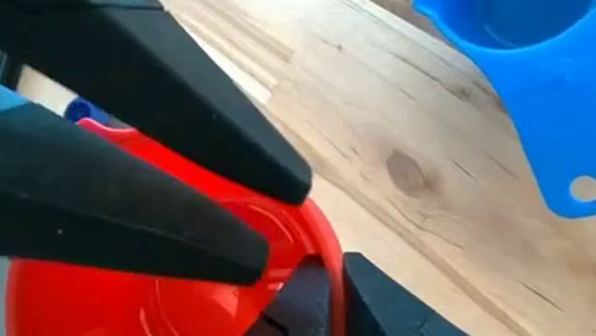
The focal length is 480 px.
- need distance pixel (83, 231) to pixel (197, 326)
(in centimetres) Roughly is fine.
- 8 centimetres
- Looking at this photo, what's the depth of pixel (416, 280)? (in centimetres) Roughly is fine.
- 25 centimetres
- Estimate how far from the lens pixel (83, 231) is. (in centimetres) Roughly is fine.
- 7 centimetres
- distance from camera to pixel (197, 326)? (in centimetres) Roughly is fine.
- 14 centimetres
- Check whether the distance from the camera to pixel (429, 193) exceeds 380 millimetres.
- Nope
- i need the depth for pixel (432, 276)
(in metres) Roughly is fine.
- 0.25 metres
